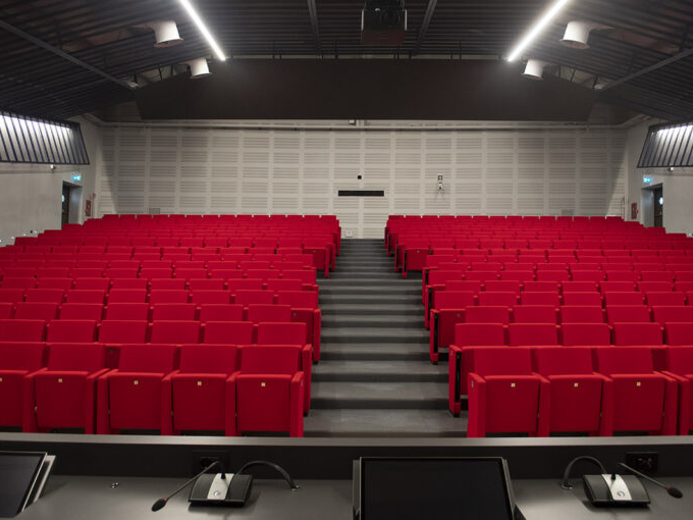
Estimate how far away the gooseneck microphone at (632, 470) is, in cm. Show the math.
Opposite edges: (618, 464), (682, 496)
Real size across the line of sight ≈ 19.9 cm
Apparent size = √((682 - 618)² + (496 - 464)²) = 72 px
Focal length ≈ 500 px
Distance from the camera = focal length × real size / apparent size = 500 × 19.9 / 72 = 138.2 cm
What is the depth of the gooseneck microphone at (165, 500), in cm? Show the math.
Opposite edges: (151, 510), (221, 462)
Real size across the line of sight ≈ 22.8 cm
Apparent size = √((221 - 151)² + (510 - 462)²) = 85 px
Distance from the camera = focal length × real size / apparent size = 500 × 22.8 / 85 = 134.1 cm
